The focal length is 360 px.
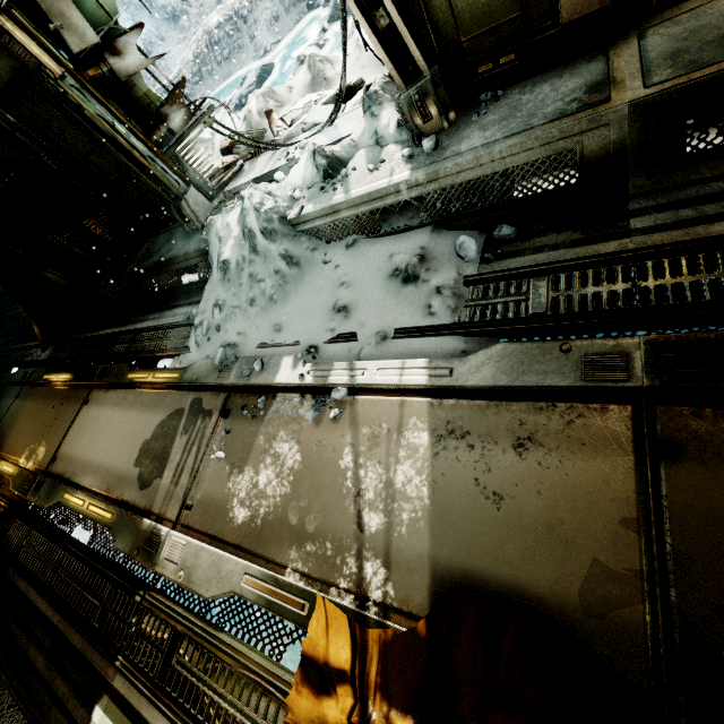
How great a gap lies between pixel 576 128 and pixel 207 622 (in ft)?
15.2

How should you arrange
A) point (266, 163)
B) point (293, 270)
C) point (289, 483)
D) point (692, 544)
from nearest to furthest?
point (692, 544) → point (289, 483) → point (293, 270) → point (266, 163)

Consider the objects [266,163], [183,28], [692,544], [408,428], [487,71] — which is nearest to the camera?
[692,544]

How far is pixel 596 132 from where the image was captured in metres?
2.57

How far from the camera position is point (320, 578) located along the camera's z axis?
2480mm

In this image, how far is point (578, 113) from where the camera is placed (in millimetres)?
2621

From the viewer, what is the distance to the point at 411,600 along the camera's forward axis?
214 cm

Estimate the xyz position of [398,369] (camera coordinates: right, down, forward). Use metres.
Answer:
(0.29, 0.06, 2.90)

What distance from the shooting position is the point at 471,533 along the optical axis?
2.14 metres

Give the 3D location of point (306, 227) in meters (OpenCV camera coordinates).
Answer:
(-0.64, -1.52, 4.12)

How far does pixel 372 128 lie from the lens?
13.1ft

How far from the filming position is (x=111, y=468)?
4516 mm

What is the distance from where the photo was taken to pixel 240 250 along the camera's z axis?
14.7 feet

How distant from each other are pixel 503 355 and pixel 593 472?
2.88 feet

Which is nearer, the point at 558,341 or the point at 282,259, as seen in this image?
the point at 558,341

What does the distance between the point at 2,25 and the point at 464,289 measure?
543 cm

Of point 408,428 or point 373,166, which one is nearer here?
point 408,428

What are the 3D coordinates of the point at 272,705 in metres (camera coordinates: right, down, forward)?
(-0.56, 2.15, 2.27)

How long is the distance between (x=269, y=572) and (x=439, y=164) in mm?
3595

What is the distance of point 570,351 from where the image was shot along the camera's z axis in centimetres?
228

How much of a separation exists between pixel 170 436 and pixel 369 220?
130 inches

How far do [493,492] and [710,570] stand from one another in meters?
0.95

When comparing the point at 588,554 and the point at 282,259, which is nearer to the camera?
the point at 588,554
